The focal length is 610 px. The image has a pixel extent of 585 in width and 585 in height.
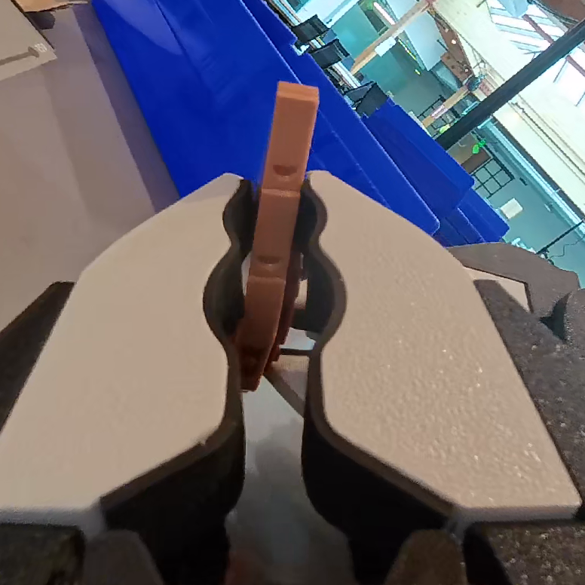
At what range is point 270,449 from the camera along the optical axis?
27.4 cm

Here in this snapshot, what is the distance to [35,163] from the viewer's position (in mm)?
258

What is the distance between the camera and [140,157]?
0.357 metres

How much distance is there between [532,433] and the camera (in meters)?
0.074

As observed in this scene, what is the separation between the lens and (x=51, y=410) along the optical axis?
76 millimetres
